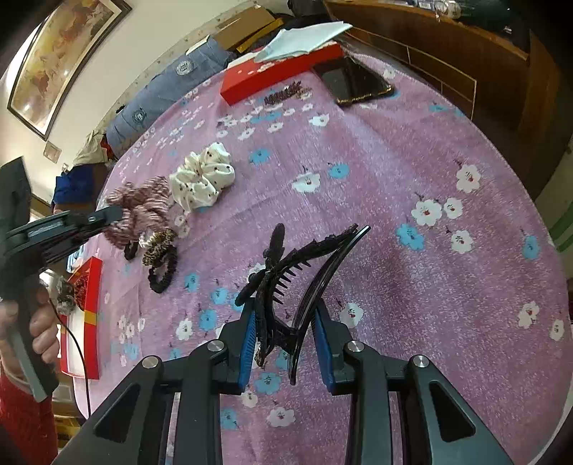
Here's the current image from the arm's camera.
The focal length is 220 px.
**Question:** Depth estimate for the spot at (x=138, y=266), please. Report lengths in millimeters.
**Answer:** The camera is 280 mm from the spot at (x=138, y=266).

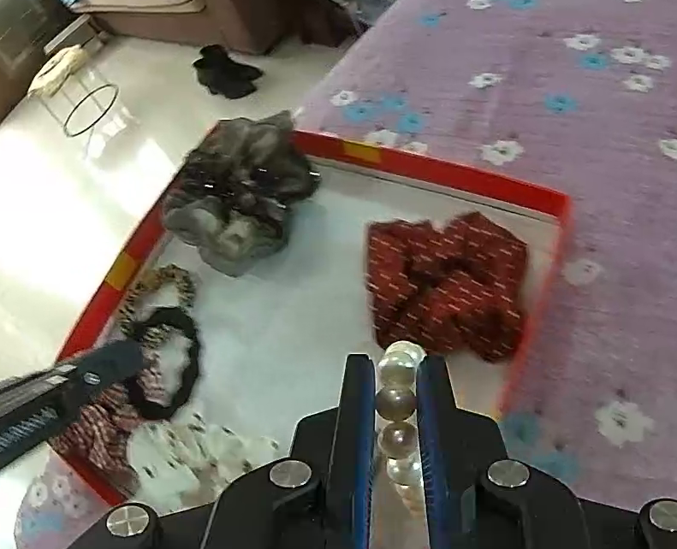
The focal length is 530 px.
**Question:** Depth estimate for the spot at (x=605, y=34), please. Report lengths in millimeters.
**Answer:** The camera is 352 mm from the spot at (x=605, y=34).

